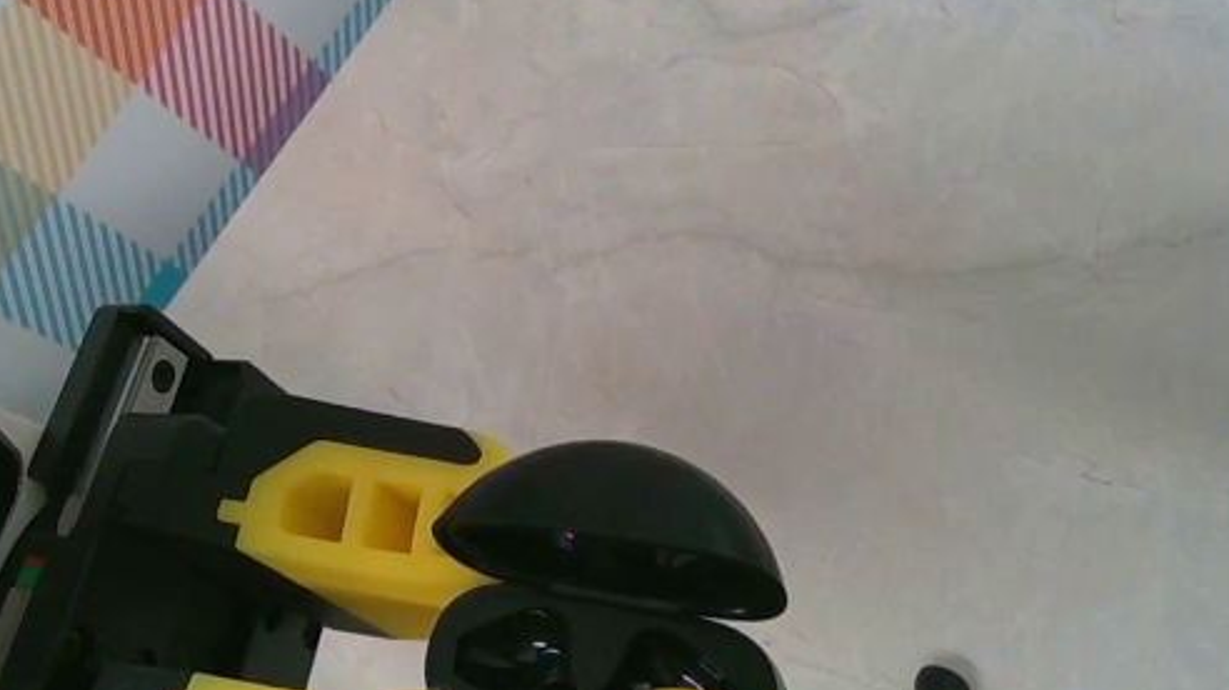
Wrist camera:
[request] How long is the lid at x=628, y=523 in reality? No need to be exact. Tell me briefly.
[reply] Looks like 4 cm.
